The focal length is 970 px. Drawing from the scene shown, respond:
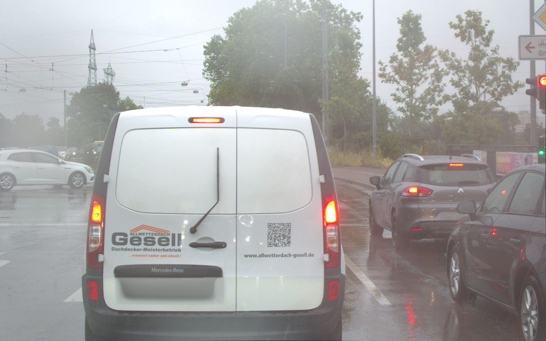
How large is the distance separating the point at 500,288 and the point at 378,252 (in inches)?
36.7

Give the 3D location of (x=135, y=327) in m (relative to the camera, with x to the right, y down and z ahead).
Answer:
(-0.86, 1.00, 6.14)

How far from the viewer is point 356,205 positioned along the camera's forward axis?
6.12 m

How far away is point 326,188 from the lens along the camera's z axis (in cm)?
624

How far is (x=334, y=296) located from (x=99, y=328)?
1.50 m

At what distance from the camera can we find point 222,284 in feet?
20.1

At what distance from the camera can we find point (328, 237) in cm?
622

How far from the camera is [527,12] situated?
23.3 m

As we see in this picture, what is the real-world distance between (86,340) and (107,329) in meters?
0.15

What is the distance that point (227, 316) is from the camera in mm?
6112

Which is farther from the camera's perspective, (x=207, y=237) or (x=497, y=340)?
(x=497, y=340)

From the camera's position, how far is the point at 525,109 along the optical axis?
926 inches

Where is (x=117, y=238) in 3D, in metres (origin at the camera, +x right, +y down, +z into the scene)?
(-0.98, 0.45, 6.19)

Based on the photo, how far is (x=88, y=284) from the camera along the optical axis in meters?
6.18

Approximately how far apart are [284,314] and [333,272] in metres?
0.41

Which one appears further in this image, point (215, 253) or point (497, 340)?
point (497, 340)

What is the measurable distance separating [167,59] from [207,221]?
1047 millimetres

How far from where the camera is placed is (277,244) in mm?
6183

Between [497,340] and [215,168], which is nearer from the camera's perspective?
[215,168]

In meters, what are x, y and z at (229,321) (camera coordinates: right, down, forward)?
(-0.27, 0.97, 6.12)

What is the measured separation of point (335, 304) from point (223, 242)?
0.83 meters
